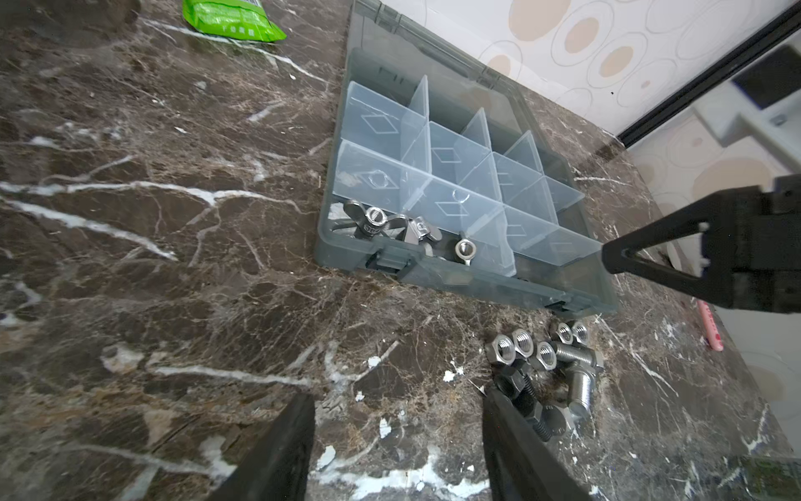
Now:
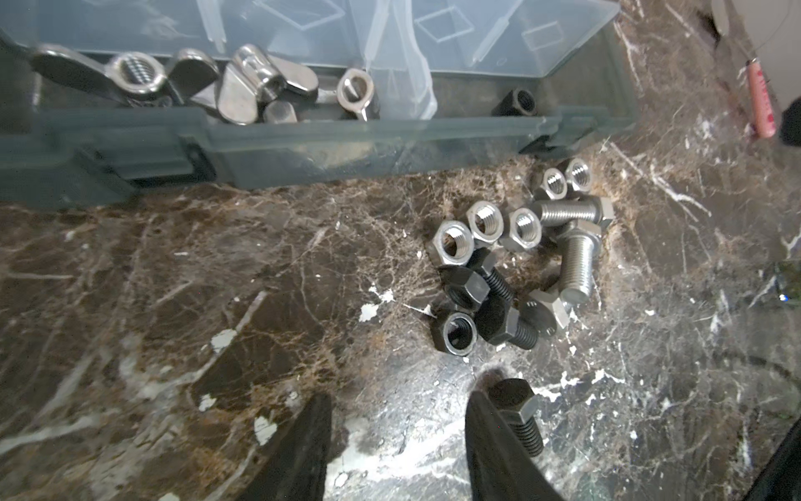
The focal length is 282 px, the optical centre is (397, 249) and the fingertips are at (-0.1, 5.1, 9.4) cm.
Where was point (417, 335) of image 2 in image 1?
[474, 404]
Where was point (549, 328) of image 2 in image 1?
[561, 428]
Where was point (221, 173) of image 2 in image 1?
[401, 272]
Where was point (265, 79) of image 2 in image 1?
[425, 233]
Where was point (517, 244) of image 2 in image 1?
[541, 364]
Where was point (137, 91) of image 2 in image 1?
[374, 224]
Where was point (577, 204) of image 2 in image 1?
[579, 351]
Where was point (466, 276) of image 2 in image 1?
[512, 371]
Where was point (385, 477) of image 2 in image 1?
[446, 498]
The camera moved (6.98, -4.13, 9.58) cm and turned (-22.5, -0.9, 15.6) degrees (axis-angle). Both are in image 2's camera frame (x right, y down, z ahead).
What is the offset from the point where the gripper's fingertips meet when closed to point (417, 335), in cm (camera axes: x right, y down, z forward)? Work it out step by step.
In image 1: (474, 404)
Lens distortion: small, but non-square pixels can throw off triangulation
Estimated depth ≈ 14.8 cm
Right of the camera ≈ 1.0 cm
Down from the camera ≈ 4.2 cm
From the fingertips = (right, down, depth) - fingertips = (1.0, 4.2, 14.8) - (-0.1, 5.1, 9.4) = (1.1, -0.9, 5.4) cm
Between the fingers? no
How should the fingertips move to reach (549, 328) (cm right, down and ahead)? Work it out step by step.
In image 1: (561, 428)
Lens distortion: small, but non-square pixels can throw off triangulation
Estimated depth ≈ 15.6 cm
Right of the camera ≈ 8.4 cm
Down from the camera ≈ 4.1 cm
From the fingertips = (right, down, depth) - fingertips = (8.4, 4.1, 15.6) - (-0.1, 5.1, 9.4) = (8.5, -1.0, 6.2) cm
Between the fingers? no
